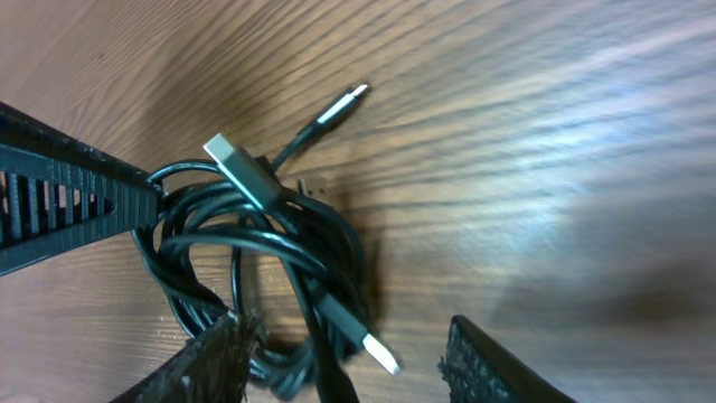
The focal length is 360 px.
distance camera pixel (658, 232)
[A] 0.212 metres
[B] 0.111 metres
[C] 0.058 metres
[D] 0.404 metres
B
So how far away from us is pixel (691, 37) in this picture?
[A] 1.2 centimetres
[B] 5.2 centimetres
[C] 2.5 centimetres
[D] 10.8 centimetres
D
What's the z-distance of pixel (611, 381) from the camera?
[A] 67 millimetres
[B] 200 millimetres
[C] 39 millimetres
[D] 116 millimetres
D
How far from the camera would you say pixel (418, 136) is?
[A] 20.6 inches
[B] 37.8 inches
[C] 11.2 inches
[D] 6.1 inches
D
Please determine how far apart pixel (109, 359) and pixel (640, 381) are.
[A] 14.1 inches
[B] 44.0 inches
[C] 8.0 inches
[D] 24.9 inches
A
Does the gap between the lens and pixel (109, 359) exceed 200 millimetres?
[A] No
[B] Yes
B
